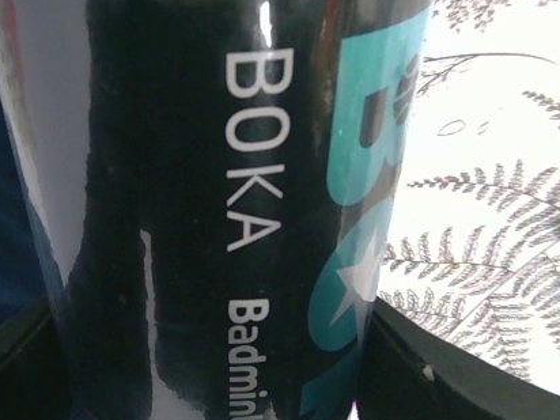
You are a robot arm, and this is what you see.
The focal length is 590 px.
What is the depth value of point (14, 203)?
About 16.5 cm.

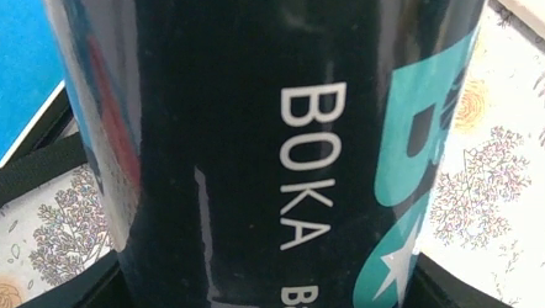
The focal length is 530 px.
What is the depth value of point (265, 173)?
About 6.6 cm.

